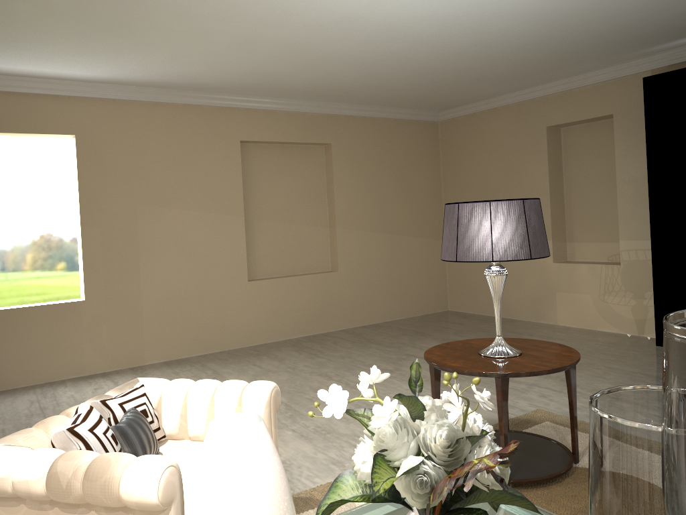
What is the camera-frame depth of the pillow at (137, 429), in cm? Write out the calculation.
Edges: (130, 408), (154, 454)
True size parallel to the image plane ≈ 17.4 cm
Size in pixels = √((154 − 130)² + (454 − 408)²) = 52 px
Focal length ≈ 590 px
Depth = focal length × true size / size in pixels = 590 × 17.4 / 52 = 197.4 cm
